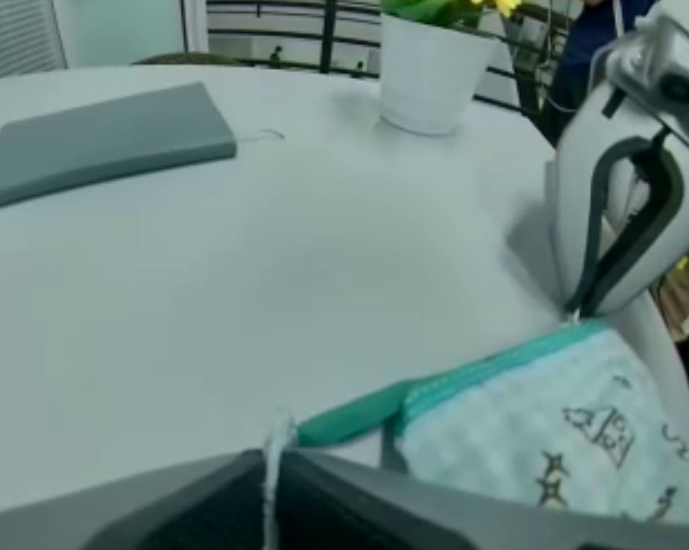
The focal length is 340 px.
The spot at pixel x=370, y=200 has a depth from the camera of 8.7 inches.
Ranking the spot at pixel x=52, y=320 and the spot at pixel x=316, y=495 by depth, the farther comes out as the spot at pixel x=52, y=320.
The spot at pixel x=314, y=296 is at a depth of 6.2 inches.
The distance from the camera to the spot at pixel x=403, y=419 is 4.9 inches.
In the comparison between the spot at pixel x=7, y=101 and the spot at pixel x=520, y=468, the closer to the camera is the spot at pixel x=520, y=468.
